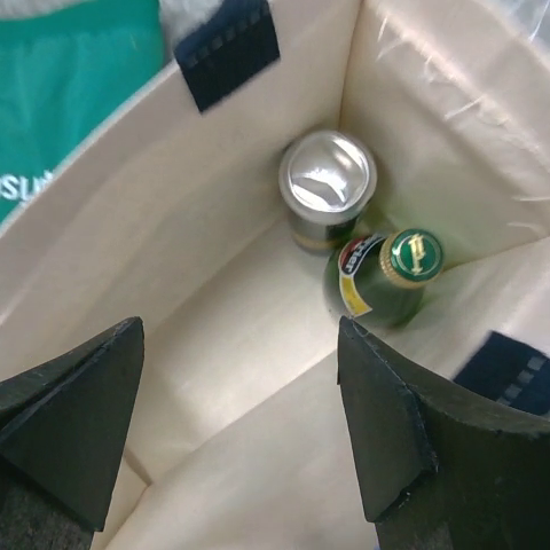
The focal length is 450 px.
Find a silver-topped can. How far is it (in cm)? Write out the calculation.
Location: (328, 177)
Edge pixels: (281, 168), (361, 211)
Size in the image = sqrt((361 - 281)^2 + (211 - 168)^2) = 91 px
Actual size ≈ 5.2 cm
Distance = focal length * actual size / size in the image = 450 * 5.2 / 91 = 25.7 cm
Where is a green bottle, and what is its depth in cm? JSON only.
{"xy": [399, 262], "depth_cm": 20.9}
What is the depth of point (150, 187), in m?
0.21
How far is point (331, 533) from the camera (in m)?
0.18
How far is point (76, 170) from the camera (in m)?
0.16
